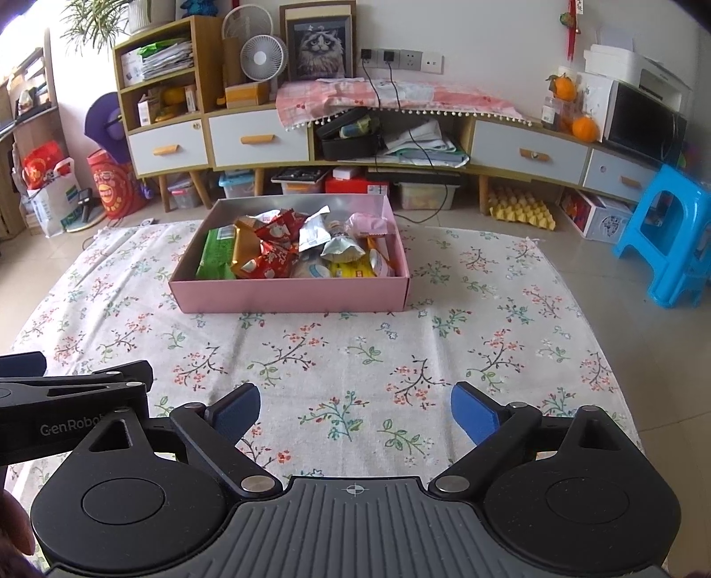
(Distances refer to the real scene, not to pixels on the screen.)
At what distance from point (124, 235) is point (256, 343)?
37.4 centimetres

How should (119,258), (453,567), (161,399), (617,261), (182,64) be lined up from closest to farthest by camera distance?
(453,567) → (161,399) → (119,258) → (182,64) → (617,261)

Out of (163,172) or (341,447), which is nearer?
(341,447)

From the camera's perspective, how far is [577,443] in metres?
0.06

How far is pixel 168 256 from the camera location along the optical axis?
1.353ft

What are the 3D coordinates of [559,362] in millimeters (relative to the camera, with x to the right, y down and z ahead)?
(205, 56, 287)

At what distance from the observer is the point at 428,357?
29.9cm

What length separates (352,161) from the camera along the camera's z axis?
1.03 metres

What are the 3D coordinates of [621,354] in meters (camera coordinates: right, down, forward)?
(0.728, 0.130, 0.689)

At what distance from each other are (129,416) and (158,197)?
1.63 m

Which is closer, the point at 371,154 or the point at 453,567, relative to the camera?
the point at 453,567

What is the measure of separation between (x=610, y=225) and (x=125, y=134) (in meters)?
2.01

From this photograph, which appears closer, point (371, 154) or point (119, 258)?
point (119, 258)

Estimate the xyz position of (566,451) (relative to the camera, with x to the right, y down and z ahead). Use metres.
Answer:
(0.049, 0.034, 0.061)

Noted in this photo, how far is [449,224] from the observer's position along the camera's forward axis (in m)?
1.10

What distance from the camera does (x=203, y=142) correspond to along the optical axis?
989 mm

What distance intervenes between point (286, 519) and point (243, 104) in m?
1.18

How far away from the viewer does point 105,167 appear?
1061 mm

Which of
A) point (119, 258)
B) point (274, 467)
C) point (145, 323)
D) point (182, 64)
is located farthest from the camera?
point (182, 64)

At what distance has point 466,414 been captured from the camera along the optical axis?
0.368 ft

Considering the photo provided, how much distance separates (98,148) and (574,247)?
2.14 m

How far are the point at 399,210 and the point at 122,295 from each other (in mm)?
989

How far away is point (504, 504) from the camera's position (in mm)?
48
